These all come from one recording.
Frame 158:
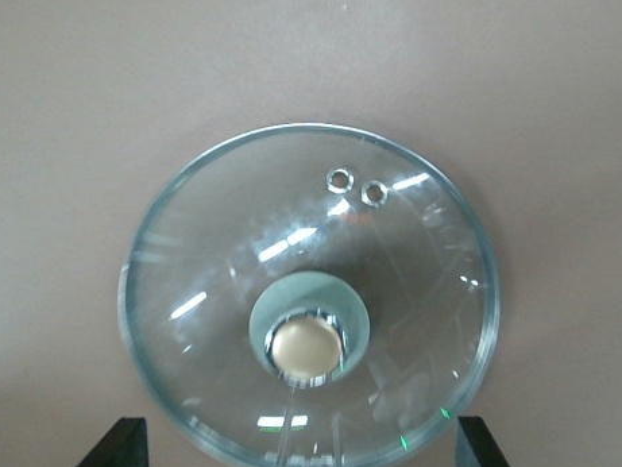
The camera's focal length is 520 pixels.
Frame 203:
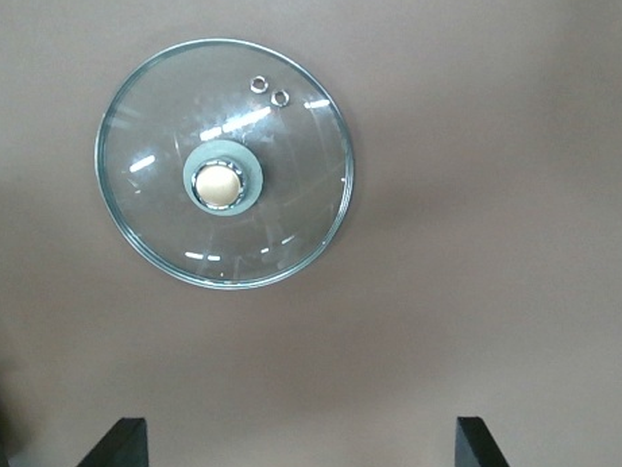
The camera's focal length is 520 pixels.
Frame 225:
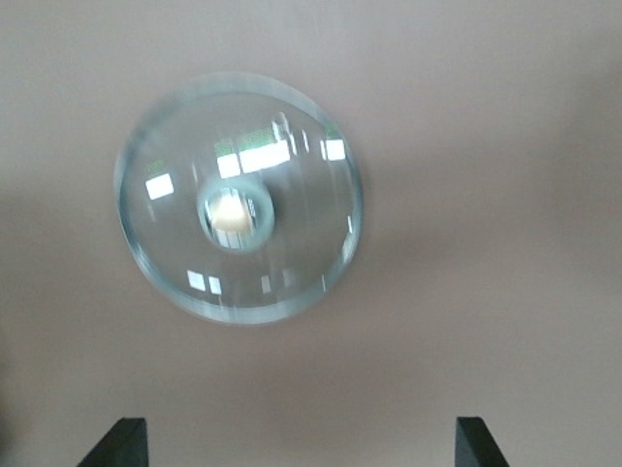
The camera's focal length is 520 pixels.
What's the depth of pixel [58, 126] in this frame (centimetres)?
About 50.3 centimetres
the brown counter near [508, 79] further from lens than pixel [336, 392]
No
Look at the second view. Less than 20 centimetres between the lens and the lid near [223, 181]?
No
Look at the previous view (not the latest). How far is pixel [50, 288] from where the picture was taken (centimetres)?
About 53.6 centimetres
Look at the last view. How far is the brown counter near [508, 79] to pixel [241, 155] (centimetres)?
About 26.4 centimetres
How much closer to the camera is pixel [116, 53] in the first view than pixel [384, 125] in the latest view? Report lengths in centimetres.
19.0 centimetres
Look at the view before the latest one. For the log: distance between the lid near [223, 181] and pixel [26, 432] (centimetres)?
About 39.1 centimetres
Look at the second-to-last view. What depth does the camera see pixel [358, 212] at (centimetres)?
About 51.5 centimetres
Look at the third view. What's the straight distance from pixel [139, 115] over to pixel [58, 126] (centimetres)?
About 7.8 centimetres
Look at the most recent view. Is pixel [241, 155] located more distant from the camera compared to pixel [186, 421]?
No
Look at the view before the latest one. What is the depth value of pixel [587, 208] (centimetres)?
About 51.7 centimetres
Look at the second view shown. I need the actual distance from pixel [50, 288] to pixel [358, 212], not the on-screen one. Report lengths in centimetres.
About 31.8 centimetres
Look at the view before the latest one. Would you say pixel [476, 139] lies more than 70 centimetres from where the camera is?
No
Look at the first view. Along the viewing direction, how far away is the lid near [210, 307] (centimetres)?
About 33.5 centimetres
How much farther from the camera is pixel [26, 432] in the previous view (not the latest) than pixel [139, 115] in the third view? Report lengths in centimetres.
9.6 centimetres
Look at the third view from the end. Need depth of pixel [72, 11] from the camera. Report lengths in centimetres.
About 30.2 centimetres
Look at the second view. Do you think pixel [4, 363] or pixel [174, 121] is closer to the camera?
Pixel [174, 121]
